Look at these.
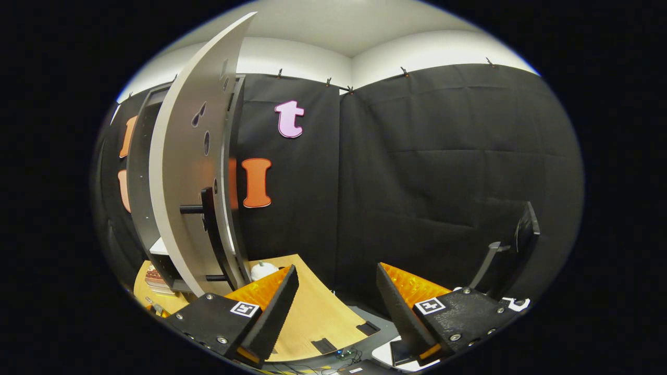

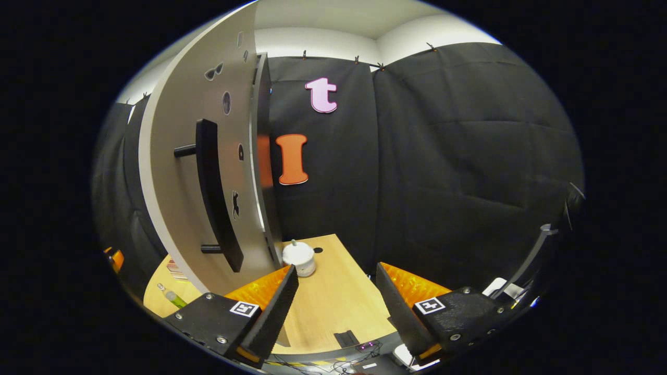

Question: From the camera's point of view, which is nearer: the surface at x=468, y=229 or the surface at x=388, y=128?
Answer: The surface at x=468, y=229

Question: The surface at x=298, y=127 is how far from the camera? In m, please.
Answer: 0.90 m

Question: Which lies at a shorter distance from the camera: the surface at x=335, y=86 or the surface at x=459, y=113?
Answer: The surface at x=459, y=113

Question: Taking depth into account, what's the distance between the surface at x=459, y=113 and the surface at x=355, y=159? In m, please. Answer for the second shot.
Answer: 0.72 m

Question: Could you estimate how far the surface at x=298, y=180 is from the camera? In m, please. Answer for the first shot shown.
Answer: 1.08 m

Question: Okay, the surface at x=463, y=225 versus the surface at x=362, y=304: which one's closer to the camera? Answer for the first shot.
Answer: The surface at x=463, y=225

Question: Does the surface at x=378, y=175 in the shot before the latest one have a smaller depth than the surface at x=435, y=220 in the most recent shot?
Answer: No

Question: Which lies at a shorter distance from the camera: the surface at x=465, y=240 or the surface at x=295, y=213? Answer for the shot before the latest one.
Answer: The surface at x=465, y=240

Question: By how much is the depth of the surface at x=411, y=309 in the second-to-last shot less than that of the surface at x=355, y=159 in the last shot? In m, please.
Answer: 1.01 m

